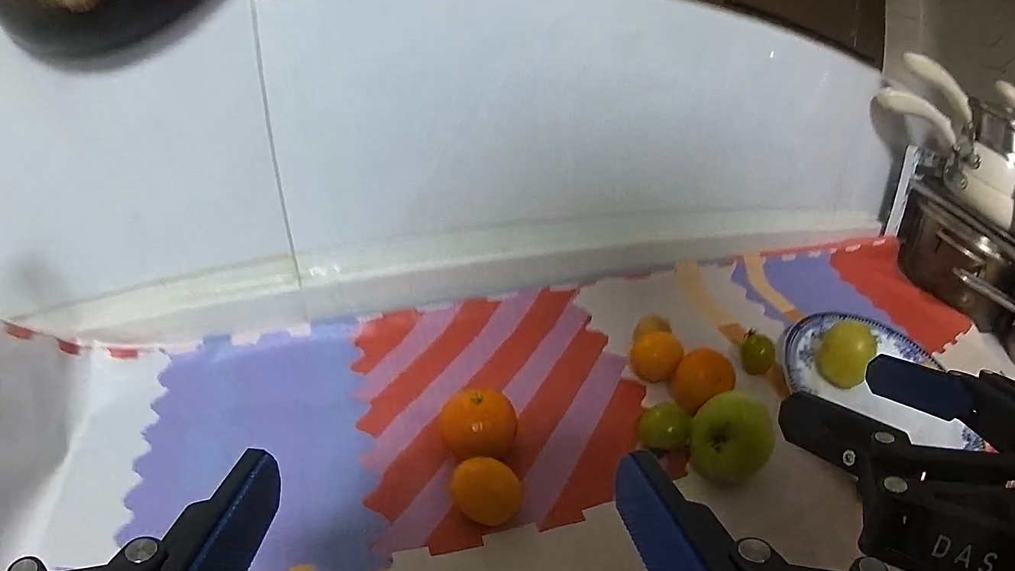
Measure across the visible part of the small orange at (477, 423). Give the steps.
Actual size: about 4.0 cm
Edge pixels: (438, 423), (517, 423)
Apparent size = 517 - 438 = 79 px
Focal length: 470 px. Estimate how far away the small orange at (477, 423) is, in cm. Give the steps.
Depth = focal length * actual size / apparent size = 470 * 4.0 / 79 = 23.8 cm
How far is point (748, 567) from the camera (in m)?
0.061
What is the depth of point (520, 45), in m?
0.268
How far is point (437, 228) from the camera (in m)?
0.335
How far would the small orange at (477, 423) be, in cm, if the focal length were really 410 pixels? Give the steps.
Depth = focal length * actual size / apparent size = 410 * 4.0 / 79 = 20.8 cm
